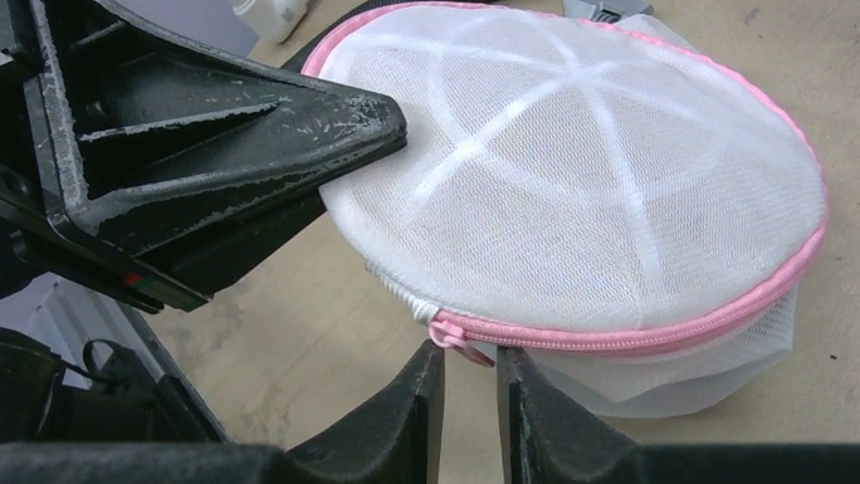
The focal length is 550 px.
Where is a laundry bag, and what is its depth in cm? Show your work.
Position in the image: (589, 221)
Edges: (320, 193), (823, 230)
Span in the image = sqrt((823 - 320)^2 + (230 - 193)^2) = 504 px
Real span ≈ 14.2 cm
Depth = focal length * real span / span in the image = 550 * 14.2 / 504 = 15.5 cm
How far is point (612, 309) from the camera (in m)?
0.137
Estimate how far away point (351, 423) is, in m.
0.089
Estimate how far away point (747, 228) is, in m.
0.147
